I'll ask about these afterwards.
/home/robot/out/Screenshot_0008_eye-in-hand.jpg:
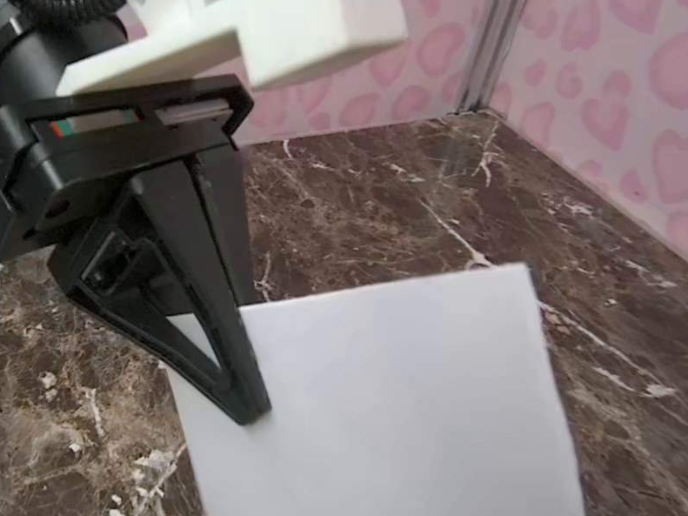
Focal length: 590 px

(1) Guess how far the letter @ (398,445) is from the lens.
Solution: About 0.165 m.
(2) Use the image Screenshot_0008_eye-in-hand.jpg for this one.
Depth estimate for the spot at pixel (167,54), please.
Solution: About 0.142 m.
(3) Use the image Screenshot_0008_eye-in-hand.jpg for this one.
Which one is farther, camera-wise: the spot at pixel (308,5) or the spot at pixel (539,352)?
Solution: The spot at pixel (539,352).
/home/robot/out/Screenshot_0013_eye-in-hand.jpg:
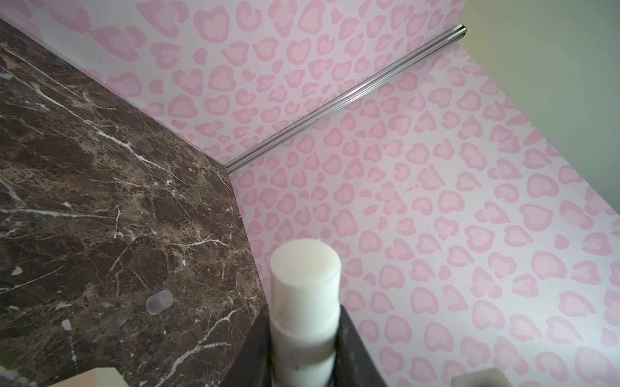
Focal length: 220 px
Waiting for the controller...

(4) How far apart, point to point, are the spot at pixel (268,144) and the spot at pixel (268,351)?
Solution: About 0.791 m.
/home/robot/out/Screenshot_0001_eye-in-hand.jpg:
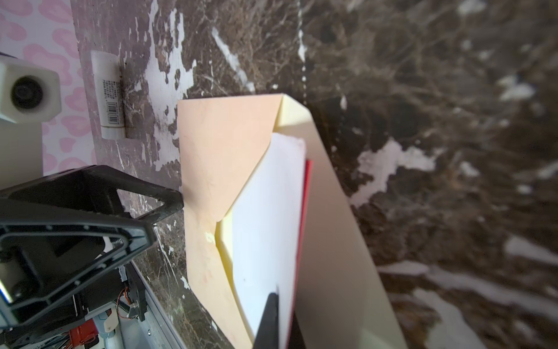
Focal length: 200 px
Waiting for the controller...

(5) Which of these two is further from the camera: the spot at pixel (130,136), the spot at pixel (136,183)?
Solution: The spot at pixel (130,136).
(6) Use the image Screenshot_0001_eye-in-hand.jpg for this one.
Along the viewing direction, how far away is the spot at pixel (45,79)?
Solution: About 0.124 m.
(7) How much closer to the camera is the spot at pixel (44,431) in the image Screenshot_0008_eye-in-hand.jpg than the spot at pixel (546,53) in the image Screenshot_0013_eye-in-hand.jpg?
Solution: 0.218 m.
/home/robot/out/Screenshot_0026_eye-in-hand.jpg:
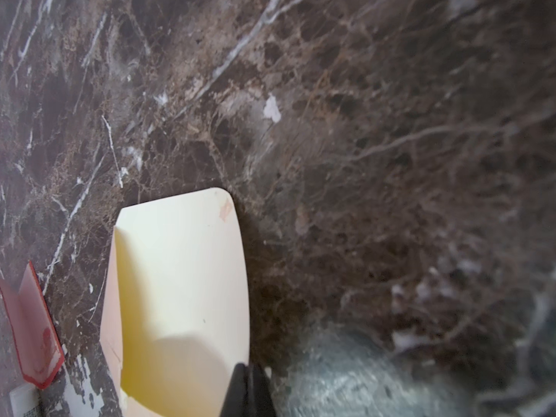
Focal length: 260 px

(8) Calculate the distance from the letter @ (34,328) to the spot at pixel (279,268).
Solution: About 0.368 m.
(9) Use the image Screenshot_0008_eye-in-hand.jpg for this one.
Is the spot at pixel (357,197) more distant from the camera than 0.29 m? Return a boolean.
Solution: True
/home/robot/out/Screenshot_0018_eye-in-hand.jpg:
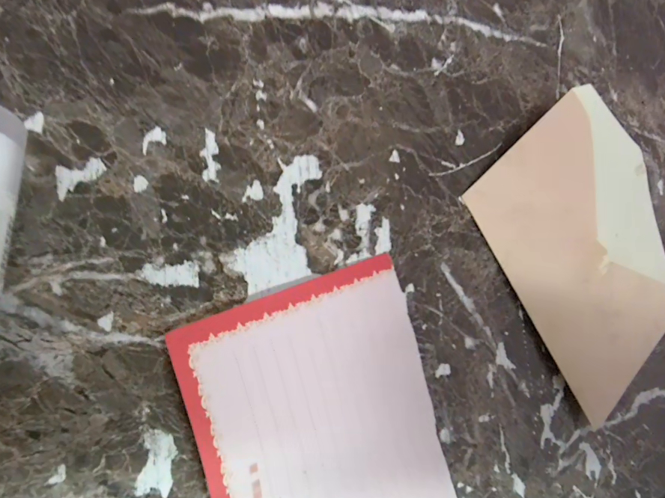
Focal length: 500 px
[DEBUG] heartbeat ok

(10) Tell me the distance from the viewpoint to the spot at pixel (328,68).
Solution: About 0.258 m.
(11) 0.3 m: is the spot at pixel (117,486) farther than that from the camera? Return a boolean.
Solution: False
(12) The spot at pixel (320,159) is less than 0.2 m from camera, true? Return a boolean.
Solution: False
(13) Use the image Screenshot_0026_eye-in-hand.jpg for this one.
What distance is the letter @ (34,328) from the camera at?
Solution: About 0.287 m.
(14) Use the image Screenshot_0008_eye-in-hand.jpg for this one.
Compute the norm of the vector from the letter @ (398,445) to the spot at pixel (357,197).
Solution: About 0.518 m.
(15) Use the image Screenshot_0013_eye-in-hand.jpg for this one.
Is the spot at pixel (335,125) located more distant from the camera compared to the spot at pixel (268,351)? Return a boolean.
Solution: True
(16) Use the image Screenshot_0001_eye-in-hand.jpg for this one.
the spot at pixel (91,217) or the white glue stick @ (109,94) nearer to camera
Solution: The spot at pixel (91,217).
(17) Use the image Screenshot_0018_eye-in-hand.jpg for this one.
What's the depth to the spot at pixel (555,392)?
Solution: About 0.331 m.
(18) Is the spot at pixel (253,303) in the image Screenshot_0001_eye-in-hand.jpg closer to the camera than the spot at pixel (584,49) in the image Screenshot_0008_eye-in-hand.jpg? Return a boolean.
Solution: True
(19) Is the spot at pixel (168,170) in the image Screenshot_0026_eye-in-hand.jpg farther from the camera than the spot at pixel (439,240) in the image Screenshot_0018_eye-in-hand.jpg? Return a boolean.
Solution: False
